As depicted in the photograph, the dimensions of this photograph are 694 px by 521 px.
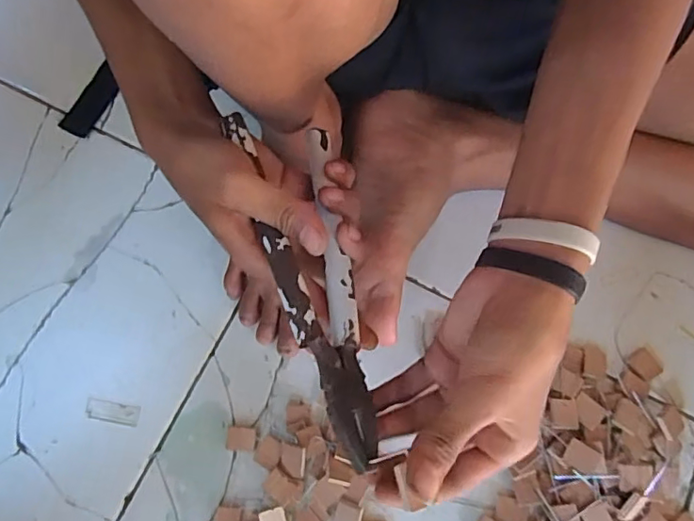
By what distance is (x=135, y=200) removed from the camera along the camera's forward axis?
0.510 m

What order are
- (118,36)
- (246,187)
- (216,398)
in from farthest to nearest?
(216,398), (118,36), (246,187)

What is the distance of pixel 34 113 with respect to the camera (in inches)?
20.72

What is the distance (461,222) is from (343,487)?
0.812 feet

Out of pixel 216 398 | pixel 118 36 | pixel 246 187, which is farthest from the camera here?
pixel 216 398

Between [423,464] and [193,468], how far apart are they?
250 millimetres

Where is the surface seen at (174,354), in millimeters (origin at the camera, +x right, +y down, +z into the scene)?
(-153, 83, 474)

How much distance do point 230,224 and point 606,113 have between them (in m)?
0.223

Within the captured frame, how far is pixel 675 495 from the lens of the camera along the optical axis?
18.22 inches

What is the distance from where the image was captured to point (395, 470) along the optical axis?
11.79 inches

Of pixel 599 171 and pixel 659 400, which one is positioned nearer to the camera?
pixel 599 171

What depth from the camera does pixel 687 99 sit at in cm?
46.2

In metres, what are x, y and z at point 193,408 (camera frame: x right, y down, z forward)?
(-0.133, 0.126, 0.460)

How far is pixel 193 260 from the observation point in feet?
1.627

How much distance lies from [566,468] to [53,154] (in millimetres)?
534

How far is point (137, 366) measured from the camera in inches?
18.48

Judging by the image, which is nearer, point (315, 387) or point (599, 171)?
point (599, 171)

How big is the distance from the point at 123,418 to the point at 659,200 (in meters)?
0.486

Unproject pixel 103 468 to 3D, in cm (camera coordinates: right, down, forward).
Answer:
(-20.4, 17.3, 44.3)

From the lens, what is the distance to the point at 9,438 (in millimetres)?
444

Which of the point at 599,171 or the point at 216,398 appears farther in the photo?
the point at 216,398

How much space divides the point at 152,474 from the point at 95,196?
0.260 m

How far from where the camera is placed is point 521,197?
325mm
